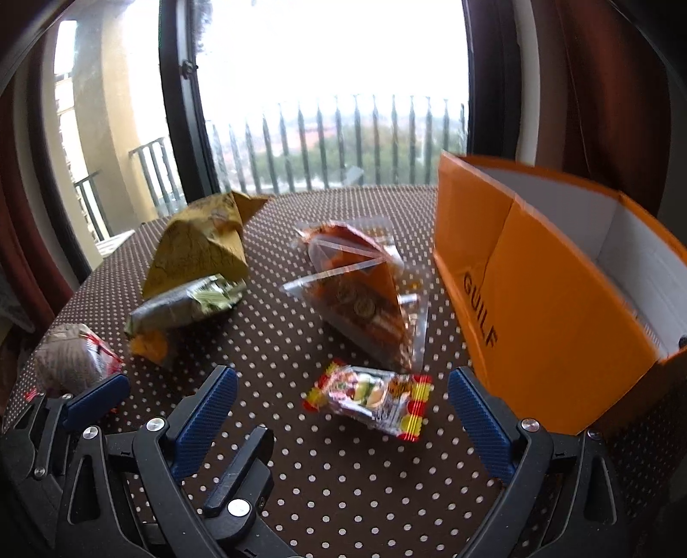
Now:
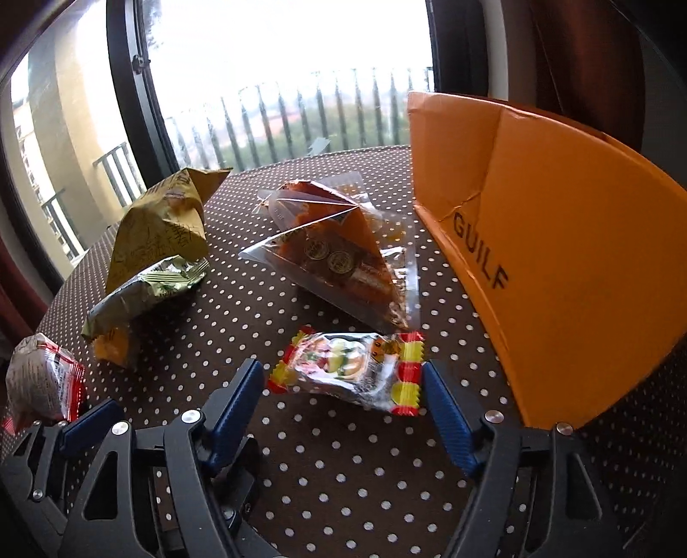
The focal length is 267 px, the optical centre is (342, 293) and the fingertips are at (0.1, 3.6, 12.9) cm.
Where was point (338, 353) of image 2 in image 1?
[362, 386]
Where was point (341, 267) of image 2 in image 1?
[364, 311]
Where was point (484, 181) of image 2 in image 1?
[491, 255]
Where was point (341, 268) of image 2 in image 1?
[364, 312]
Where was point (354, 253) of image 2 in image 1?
[376, 300]
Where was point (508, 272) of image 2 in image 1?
[497, 334]
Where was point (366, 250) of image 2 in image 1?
[386, 299]
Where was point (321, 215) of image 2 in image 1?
[352, 261]
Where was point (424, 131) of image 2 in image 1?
[449, 196]
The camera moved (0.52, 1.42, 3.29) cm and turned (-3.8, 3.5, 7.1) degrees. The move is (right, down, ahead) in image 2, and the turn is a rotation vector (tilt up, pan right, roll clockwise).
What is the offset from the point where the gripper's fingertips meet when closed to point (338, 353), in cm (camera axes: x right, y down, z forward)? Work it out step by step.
Same point in image 1: (362, 386)
Lens distortion: too large to triangulate
Depth ≈ 11.4 cm
Right of the camera = (x - centre x) × depth / focal length = (338 - 342) × 11.4 / 267 = -0.2 cm
Down from the camera = (y - centre y) × depth / focal length = (353 - 293) × 11.4 / 267 = 2.6 cm
From the fingertips = (right, down, depth) - fingertips = (-0.2, 2.6, 11.4) - (0.1, 3.6, 12.9) = (-0.3, -1.0, -1.5) cm
If I closed now, would that point be between the fingertips? maybe
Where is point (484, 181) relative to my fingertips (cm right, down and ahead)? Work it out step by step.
Same point in image 1: (491, 255)
Lens distortion: too large to triangulate
Depth ≈ 11.2 cm
Right of the camera ≈ 7.2 cm
Down from the camera ≈ -5.7 cm
From the fingertips = (right, down, depth) - fingertips = (7.2, -5.7, 11.2) - (0.1, 3.6, 12.9) = (7.1, -9.3, -1.7) cm
If I closed now, would that point be between the fingertips? no
